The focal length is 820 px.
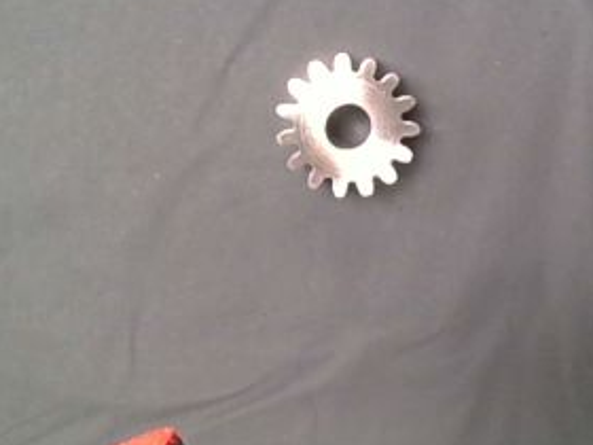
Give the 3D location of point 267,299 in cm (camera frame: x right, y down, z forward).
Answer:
(-1.1, 3.1, 33.4)

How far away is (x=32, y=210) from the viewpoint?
33.8 centimetres

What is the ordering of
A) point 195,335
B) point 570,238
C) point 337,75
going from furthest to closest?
point 195,335 > point 570,238 > point 337,75

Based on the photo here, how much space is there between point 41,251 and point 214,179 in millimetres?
76

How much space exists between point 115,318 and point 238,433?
0.069m

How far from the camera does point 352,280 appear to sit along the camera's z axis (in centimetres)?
32.9

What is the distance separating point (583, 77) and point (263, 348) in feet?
0.551

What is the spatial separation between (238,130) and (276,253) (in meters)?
0.051

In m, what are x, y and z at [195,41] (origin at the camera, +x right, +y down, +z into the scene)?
(-0.037, -0.069, 0.319)

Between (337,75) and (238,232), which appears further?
(238,232)

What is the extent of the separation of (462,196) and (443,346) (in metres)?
0.063

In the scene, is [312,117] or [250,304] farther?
[250,304]

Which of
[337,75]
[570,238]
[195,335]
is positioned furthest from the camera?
[195,335]

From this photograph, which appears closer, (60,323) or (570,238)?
(570,238)

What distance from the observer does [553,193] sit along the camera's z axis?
0.313 meters

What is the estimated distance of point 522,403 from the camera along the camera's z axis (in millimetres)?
330

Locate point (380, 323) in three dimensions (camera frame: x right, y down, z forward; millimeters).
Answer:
(35, 41, 331)

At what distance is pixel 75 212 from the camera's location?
0.336 m

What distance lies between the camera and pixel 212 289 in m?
0.335

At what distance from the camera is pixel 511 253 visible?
31.9 cm

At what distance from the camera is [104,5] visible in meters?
0.320

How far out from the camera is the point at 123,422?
0.349m

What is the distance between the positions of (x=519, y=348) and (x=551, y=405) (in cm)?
2.9
